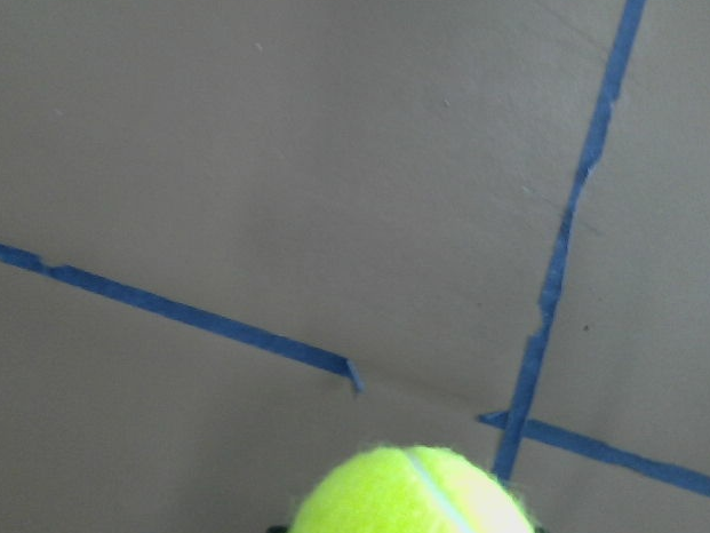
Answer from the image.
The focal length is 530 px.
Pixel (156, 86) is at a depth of 30.4 cm.
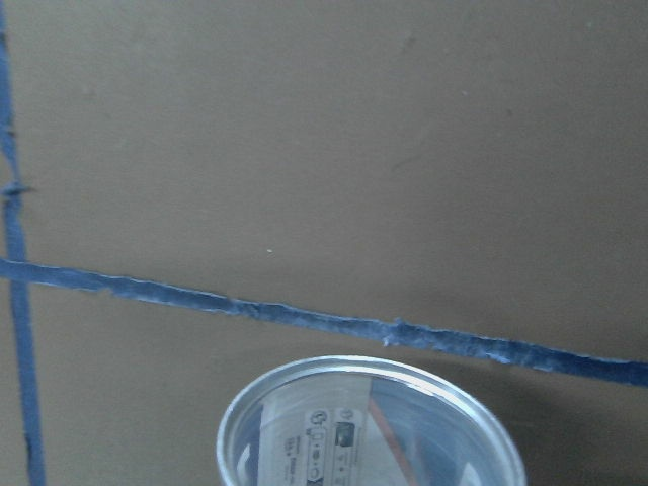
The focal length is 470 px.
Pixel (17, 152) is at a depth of 19.9 cm.
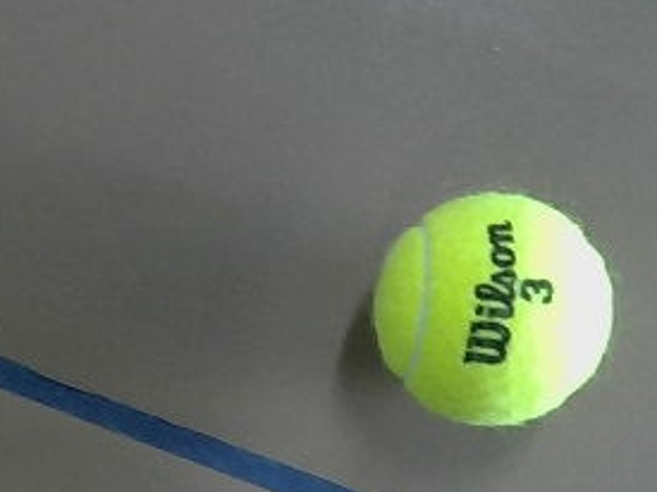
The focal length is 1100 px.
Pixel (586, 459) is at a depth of 36.3 cm.
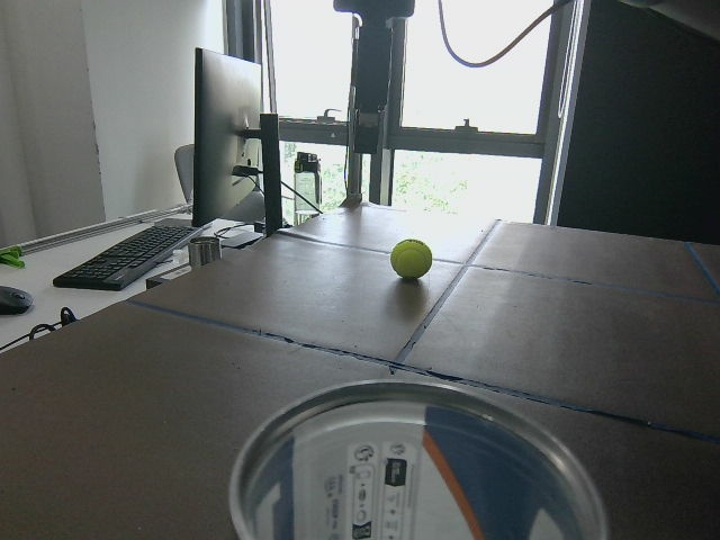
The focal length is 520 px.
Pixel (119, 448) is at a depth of 43.3 cm.
